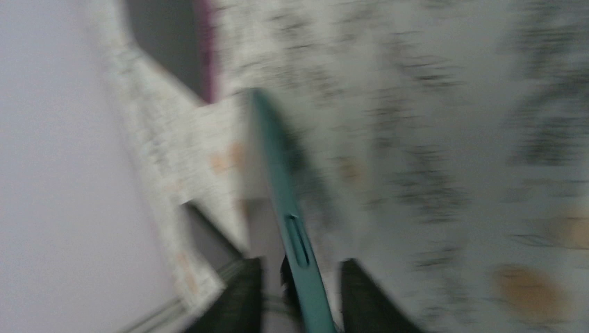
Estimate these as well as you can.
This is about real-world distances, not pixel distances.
Q1. Can you measure the point at <75, 211> to the point at <203, 220>? Reply in plain English.
A1. approx 33.9 cm

Q2. The point at <284, 91> — depth? Reply in plain English.
A2. Somewhere near 13.6 cm.

Q3. Figure out whether the point at <75, 211> or the point at <203, 220> is nearer the camera. Reply in plain English.
A3. The point at <203, 220> is in front.

